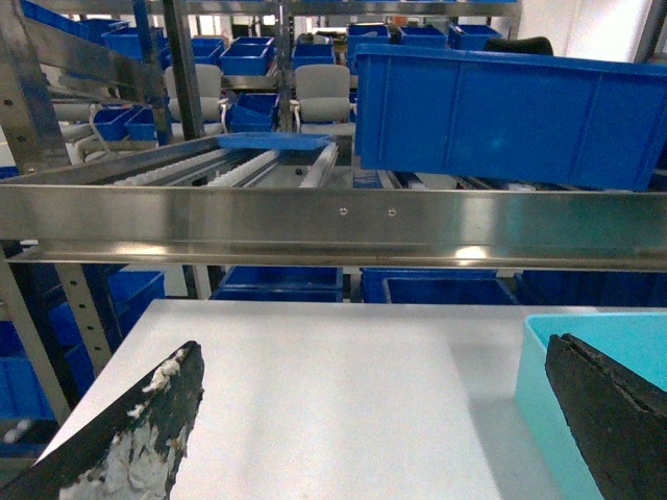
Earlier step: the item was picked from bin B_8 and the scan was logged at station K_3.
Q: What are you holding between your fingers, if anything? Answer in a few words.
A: Nothing between the fingers.
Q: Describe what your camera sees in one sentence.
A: Two dark gripper fingers, the left one with a worn, pale patch, reach over a white surface with a teal object at the right, in front of a metal rail and racks with blue parts.
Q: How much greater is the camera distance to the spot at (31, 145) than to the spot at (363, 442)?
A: 21.2 cm.
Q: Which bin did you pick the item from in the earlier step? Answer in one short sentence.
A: I picked the item from bin B_8.
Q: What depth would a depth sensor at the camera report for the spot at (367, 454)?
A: 39.2 cm.
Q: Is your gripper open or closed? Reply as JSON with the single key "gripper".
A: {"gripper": "open"}
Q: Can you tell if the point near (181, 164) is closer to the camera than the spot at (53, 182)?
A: No.
